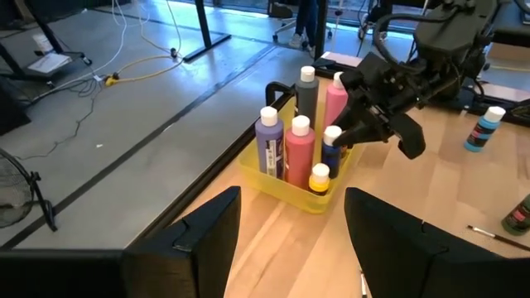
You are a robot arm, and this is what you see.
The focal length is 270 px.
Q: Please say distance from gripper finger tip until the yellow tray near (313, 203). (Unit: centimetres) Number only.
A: 36.3
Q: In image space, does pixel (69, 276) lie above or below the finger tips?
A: Below
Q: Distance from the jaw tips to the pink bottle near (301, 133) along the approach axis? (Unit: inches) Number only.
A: 12.1
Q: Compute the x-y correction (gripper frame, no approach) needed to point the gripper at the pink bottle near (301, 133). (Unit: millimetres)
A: right: 41 and down: 61
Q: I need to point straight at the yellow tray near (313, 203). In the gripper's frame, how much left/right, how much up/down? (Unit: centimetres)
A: right: 6.7 and down: 18.4
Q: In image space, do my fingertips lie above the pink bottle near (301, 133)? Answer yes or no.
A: No
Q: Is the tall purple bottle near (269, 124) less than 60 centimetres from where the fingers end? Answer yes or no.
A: Yes
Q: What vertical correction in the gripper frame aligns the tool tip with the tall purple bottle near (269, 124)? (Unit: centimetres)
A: down: 5.3
